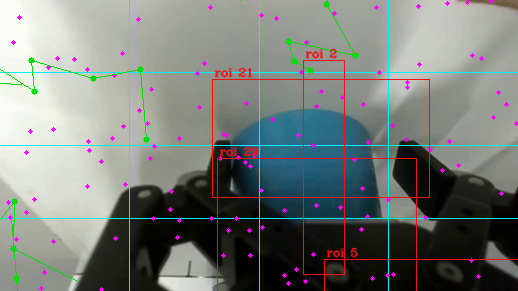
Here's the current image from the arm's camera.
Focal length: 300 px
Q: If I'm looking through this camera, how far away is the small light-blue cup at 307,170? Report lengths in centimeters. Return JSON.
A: {"result_cm": 13}
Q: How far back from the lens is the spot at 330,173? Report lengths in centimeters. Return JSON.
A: {"result_cm": 13}
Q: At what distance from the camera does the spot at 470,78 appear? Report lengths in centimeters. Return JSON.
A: {"result_cm": 14}
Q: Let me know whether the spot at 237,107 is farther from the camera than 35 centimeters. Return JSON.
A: {"result": false}
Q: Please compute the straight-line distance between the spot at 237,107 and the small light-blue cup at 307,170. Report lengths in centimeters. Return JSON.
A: {"result_cm": 5}
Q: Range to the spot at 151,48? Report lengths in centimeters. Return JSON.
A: {"result_cm": 13}
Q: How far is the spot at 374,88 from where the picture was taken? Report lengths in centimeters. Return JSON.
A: {"result_cm": 14}
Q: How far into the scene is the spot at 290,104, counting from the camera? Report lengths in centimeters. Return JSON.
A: {"result_cm": 15}
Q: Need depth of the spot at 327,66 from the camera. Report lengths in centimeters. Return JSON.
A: {"result_cm": 13}
